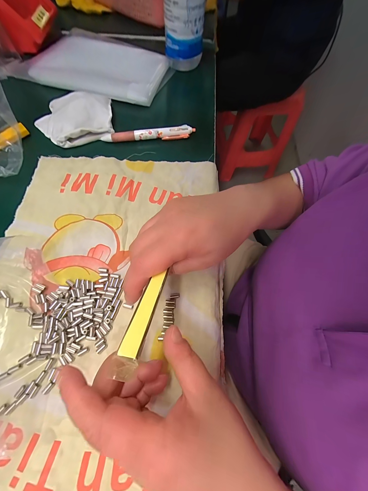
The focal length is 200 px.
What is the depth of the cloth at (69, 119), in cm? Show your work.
Opposite edges: (34, 123), (111, 123)
True size ≈ 12.0 cm
Size in pixels = 111 − 34 = 77 px
Distance = focal length × true size ÷ size in pixels = 200 × 12.0 ÷ 77 = 31.2 cm
